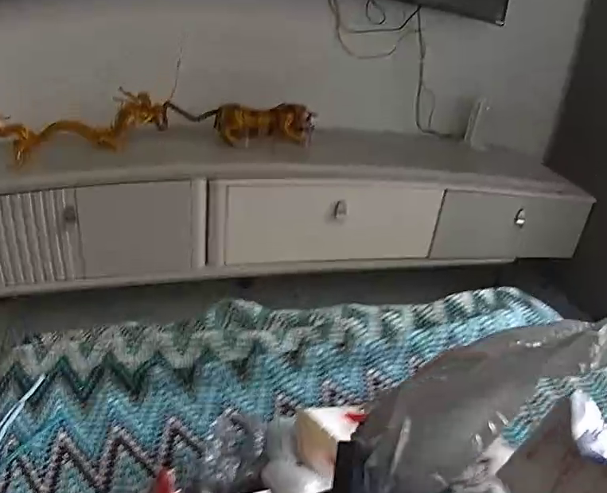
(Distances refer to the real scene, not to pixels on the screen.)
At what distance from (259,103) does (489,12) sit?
2.347 ft

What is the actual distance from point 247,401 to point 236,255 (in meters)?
0.841

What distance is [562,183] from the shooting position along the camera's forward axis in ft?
4.785

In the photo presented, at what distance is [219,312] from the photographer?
1.530 ft

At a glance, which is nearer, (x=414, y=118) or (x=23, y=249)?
(x=23, y=249)

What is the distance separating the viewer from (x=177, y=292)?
1.297 meters

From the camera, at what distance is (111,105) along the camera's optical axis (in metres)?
1.172

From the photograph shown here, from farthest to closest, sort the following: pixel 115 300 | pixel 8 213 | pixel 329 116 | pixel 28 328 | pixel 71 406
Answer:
pixel 329 116
pixel 115 300
pixel 28 328
pixel 8 213
pixel 71 406

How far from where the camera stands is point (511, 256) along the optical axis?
143.0 centimetres

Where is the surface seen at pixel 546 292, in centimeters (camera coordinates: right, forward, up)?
(83.7, 154.6, -14.0)

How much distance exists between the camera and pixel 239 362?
390 millimetres

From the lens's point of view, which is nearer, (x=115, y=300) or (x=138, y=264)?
(x=138, y=264)

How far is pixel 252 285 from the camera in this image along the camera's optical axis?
1369mm

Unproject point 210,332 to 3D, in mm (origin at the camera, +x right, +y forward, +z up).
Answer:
(-84, 426, -75)

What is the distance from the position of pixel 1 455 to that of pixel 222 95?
1.117 meters

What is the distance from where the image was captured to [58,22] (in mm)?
1025

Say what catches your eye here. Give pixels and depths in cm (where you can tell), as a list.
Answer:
- low white cabinet (278,220): 117.9 cm
- zigzag-blanket table (119,427): 33.2 cm
- clear plastic bag (476,403)

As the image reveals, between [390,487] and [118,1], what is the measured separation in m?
1.271
